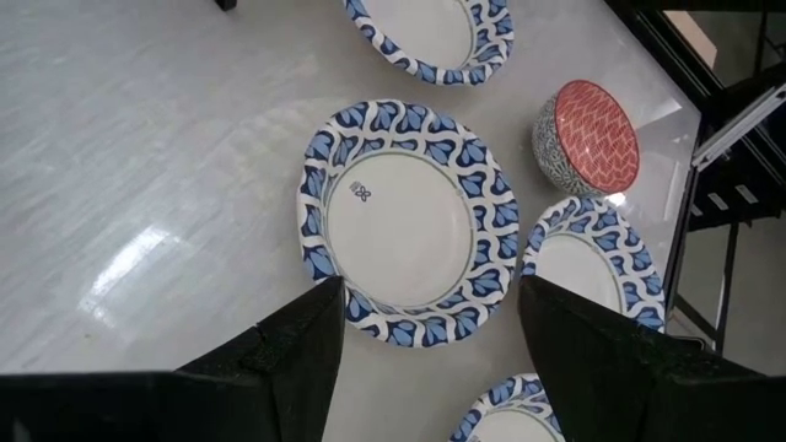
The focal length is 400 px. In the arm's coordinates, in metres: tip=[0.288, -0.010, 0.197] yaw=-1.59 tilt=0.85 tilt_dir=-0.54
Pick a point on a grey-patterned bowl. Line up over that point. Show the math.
Grey-patterned bowl: pixel (585, 147)
Spot straight below the gripper: (272, 341)
Error right in the picture ~ 0.257 m
Error up in the picture ~ 0.182 m
Picture right, in the arm's axes = (cos(yaw), sin(yaw)) = (cos(-1.59), sin(-1.59)) = (-0.019, -1.000)
Picture up, in the arm's axes = (-sin(yaw), cos(yaw)) = (1.000, -0.019)
Move = error right * picture right + error up * picture up = 0.257 * (-0.019, -1.000) + 0.182 * (1.000, -0.019) = (0.177, -0.260) m
Target = tip + move = (0.288, -0.010) + (0.177, -0.260) = (0.465, -0.270) m
Length of the move = sqrt(0.177**2 + (-0.260)**2) = 0.315 m
Already lined up (within 0.02 m)? 0.315 >= 0.02, so no
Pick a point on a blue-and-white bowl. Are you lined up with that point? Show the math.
Blue-and-white bowl: pixel (489, 41)
Spot straight below the gripper: (272, 341)
Error right in the picture ~ 0.166 m
Error up in the picture ~ 0.289 m
Picture right, in the arm's axes = (cos(yaw), sin(yaw)) = (cos(-1.59), sin(-1.59)) = (-0.019, -1.000)
Picture up, in the arm's axes = (-sin(yaw), cos(yaw)) = (1.000, -0.019)
Move = error right * picture right + error up * picture up = 0.166 * (-0.019, -1.000) + 0.289 * (1.000, -0.019) = (0.286, -0.171) m
Target = tip + move = (0.288, -0.010) + (0.286, -0.171) = (0.574, -0.181) m
Length of the move = sqrt(0.286**2 + (-0.171)**2) = 0.333 m
Lined up (within 0.02 m)? 0.333 >= 0.02, so no
